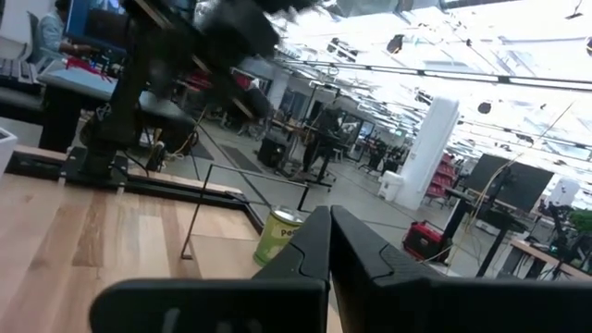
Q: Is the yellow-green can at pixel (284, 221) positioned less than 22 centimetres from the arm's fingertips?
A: no
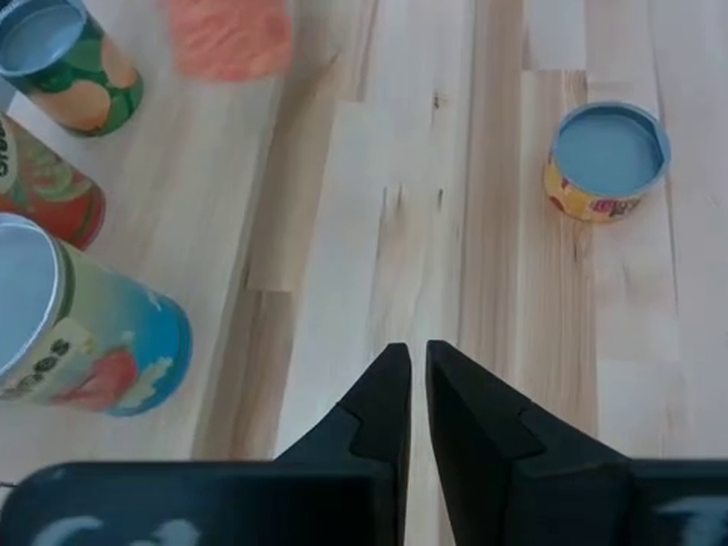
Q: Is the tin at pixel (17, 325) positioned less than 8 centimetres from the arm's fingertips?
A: no
